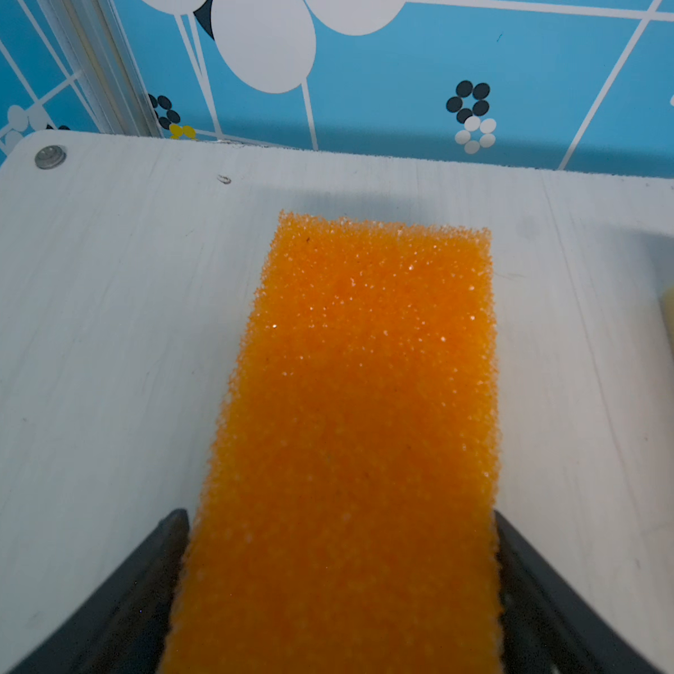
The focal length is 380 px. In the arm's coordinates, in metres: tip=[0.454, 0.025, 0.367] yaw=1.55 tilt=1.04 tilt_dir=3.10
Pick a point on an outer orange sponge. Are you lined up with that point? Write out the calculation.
Outer orange sponge: at (377, 338)
Where the gripper would land, going straight down: (327, 533)
Error right in the picture ≈ 0.012 m
Error up in the picture ≈ 0.041 m
Picture right, in the arm's axes = (cos(yaw), sin(yaw)) = (cos(1.55), sin(1.55)) = (0.021, 1.000)
Picture up, in the arm's axes = (-sin(yaw), cos(yaw)) = (-1.000, 0.021)
Move = error right × picture right + error up × picture up = 0.012 × (0.021, 1.000) + 0.041 × (-1.000, 0.021) = (-0.041, 0.013) m
Goal = tip + move = (0.454, 0.025) + (-0.041, 0.013) = (0.413, 0.038) m
Distance to move = √((-0.041)² + 0.013²) = 0.043 m
Lined up (within 0.02 m)? 0.043 ≥ 0.02, so no
